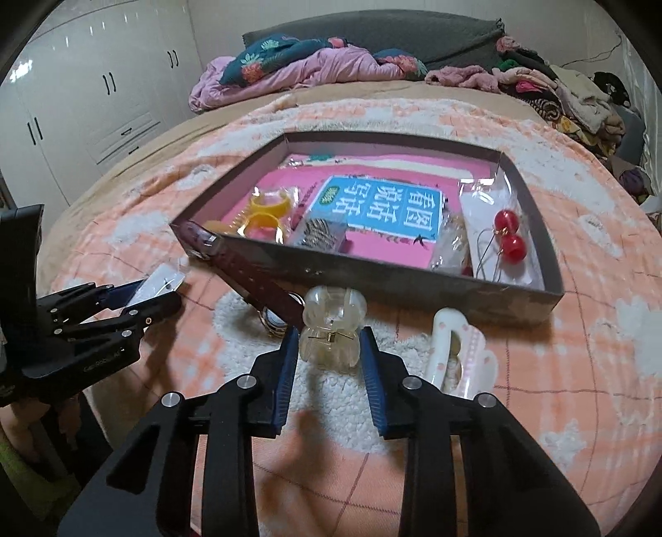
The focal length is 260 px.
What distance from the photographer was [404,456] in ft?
0.337

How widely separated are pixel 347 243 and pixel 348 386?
108 millimetres

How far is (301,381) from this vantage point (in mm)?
138

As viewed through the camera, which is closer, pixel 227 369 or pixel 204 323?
pixel 227 369

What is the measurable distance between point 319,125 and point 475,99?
2.489ft

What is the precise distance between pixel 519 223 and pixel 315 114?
0.568 meters

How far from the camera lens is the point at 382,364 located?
9.1 centimetres

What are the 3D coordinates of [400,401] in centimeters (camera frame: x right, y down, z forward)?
(2.3, 4.2, 7.3)

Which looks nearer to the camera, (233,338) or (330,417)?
(330,417)

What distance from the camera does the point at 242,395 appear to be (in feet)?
0.232

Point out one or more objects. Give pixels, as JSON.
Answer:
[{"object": "wardrobe doors", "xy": [104, 83]}]

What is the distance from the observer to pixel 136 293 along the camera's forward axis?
17.8 centimetres

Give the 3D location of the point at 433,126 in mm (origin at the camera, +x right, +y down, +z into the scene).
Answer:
(207, -288, 413)

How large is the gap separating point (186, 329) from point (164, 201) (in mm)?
281

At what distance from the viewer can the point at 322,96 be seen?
83.0 cm

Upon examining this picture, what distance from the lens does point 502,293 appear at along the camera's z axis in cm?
11.4

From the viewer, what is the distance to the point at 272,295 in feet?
0.461

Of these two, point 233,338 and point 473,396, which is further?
point 233,338
